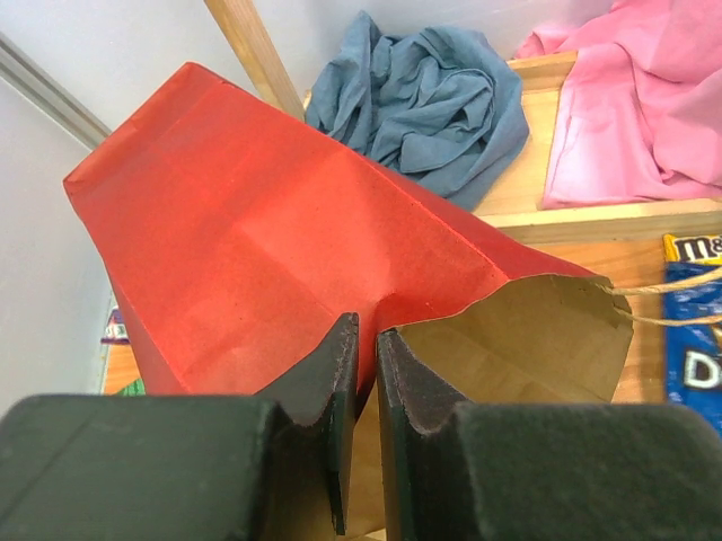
Q: With x increasing rightward, is the step dx from the image centre to the paper bag seen at (241, 230) positive?
A: no
Q: Which side edge of the image, right or left, would the paper bag seen at (241, 230) reach if pushed sideways along the longest route out?
A: right
